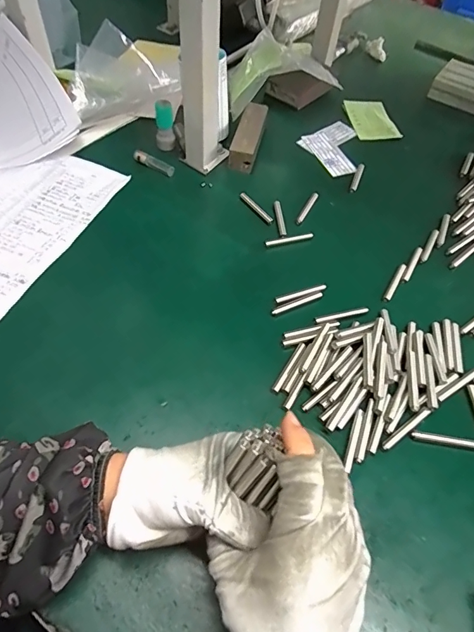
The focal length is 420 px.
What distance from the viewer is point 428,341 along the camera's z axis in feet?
1.349

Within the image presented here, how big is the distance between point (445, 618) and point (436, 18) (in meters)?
1.072

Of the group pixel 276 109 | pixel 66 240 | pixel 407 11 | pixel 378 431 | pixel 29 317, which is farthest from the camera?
pixel 407 11

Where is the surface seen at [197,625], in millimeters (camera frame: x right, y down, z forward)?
(-26, 200, 273)

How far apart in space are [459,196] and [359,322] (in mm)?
277

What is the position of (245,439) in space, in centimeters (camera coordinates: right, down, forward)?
(0.5, 7.4, 25.3)

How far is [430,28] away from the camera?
34.46 inches

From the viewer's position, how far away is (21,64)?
0.577 metres

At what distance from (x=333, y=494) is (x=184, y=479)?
87mm

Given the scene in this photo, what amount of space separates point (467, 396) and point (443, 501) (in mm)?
100

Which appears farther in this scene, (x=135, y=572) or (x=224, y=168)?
(x=224, y=168)

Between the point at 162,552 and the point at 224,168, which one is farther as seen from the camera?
the point at 224,168

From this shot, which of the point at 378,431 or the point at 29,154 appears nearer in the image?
the point at 378,431

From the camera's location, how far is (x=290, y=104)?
2.193 ft

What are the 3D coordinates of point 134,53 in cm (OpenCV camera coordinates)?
(-14.1, -36.1, 57.9)

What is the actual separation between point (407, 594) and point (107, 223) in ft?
1.451

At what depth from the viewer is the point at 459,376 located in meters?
0.392

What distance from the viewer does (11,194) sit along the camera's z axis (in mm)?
502

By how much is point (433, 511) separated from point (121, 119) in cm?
60.6

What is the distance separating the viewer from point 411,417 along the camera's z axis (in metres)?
0.364

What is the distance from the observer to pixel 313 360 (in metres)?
0.384

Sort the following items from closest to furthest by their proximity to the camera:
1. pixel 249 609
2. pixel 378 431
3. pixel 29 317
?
pixel 249 609 → pixel 378 431 → pixel 29 317

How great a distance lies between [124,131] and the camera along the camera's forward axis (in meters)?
0.602
